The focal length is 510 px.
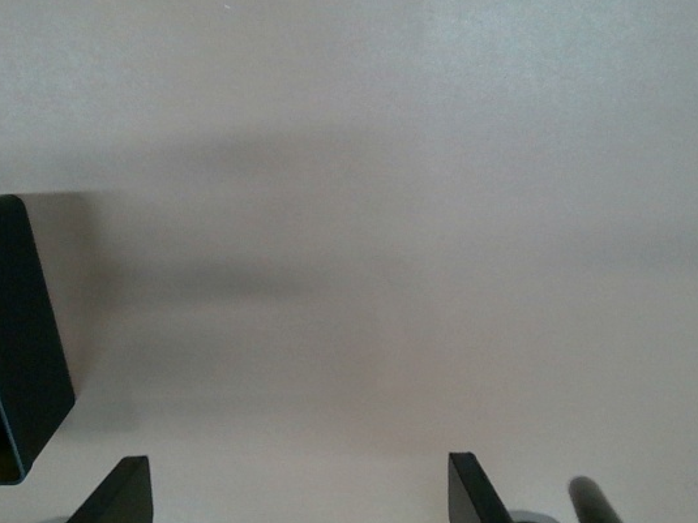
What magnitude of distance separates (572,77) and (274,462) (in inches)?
17.76

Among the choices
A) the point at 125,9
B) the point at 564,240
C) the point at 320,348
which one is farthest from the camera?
the point at 320,348

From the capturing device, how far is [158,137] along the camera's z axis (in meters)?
0.421

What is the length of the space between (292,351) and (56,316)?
0.233m

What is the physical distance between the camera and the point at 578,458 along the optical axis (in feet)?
1.656

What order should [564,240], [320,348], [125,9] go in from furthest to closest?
1. [320,348]
2. [564,240]
3. [125,9]

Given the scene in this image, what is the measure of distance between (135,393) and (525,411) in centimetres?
39.0

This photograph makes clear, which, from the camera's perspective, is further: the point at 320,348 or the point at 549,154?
the point at 320,348

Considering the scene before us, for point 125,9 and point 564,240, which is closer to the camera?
point 125,9

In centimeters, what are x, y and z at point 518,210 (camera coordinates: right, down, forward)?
(14.2, -4.2, 42.9)

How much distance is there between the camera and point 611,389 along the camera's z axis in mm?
478

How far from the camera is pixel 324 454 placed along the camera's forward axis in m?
0.517

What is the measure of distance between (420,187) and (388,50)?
11.0 centimetres

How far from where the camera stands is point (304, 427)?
0.507 metres

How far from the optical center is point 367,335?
0.471m

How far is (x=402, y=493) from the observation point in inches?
20.82

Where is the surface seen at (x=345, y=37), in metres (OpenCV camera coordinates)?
(-0.003, -0.172, 0.392)

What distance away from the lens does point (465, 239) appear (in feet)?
1.438

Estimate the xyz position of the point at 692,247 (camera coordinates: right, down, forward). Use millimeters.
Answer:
(290, -12, 433)

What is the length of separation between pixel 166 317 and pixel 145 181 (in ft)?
0.423

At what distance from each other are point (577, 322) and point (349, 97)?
0.282 meters

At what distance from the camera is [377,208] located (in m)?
0.433

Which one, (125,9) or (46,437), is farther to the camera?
(46,437)
